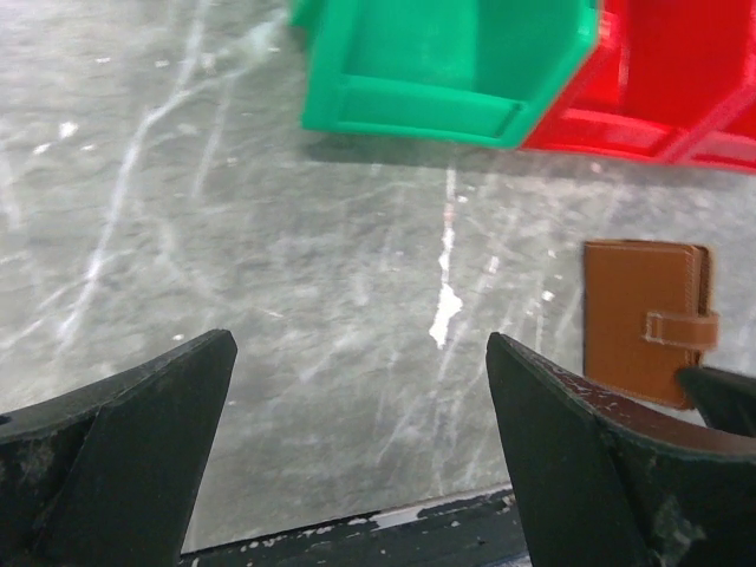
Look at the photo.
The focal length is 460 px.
**Question:** Looking down the gripper's axis, how far ahead of the tips is the brown card holder @ <652, 325>?
A) 14.4 cm
B) 5.1 cm
C) 8.6 cm
D) 3.0 cm
**Answer:** C)

**Question:** Distance, please: fingertips to the strap @ <686, 331>.
A) 21.7 cm
B) 6.1 cm
C) 11.5 cm
**Answer:** A)

**Question:** Tell me whether the brown card holder @ <652, 325> is left or right of the end effector.
A) right
B) left
**Answer:** A)

